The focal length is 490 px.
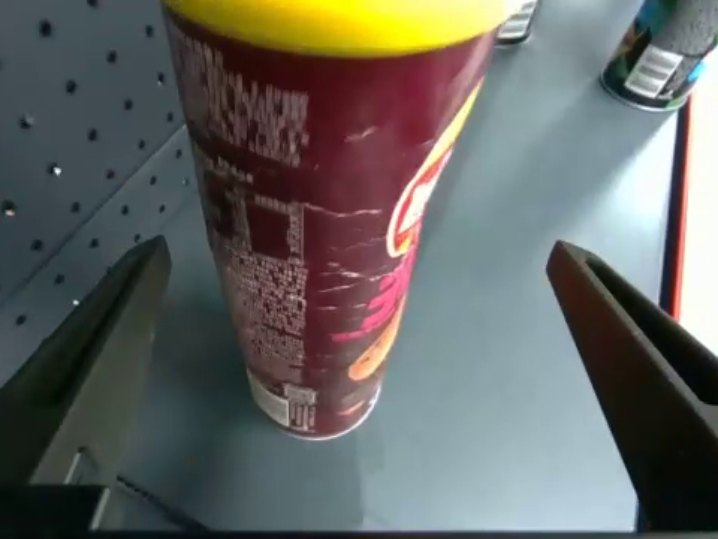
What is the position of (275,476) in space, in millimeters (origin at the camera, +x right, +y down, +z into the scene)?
(-39, 97, 225)

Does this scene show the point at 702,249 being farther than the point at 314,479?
Yes

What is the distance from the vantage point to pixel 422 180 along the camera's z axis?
11.3cm

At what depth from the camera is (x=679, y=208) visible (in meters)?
0.349

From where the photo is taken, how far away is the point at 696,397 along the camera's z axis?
0.084 m

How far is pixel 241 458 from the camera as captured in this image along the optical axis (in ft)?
0.750

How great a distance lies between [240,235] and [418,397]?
0.163 m

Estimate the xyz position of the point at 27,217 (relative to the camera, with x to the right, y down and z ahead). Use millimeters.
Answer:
(-149, -23, 212)

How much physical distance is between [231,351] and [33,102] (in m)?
0.146

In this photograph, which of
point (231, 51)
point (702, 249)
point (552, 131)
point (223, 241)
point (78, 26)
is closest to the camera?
point (231, 51)

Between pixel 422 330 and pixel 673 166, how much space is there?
0.240 metres

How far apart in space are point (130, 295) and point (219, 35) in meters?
0.053

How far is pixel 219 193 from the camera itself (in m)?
0.114

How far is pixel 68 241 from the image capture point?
0.785 ft

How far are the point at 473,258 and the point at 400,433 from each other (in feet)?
0.399

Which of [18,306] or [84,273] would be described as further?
[84,273]

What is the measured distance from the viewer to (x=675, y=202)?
1.152 feet

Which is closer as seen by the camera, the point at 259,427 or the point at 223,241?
the point at 223,241

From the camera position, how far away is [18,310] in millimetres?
223

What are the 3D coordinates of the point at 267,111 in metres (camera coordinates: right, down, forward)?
(-0.017, -0.029, 0.089)

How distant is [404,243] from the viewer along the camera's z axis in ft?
0.429

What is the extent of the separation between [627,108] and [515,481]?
324 millimetres

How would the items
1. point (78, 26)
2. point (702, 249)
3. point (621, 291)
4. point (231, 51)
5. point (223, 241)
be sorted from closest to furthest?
point (231, 51)
point (621, 291)
point (223, 241)
point (78, 26)
point (702, 249)
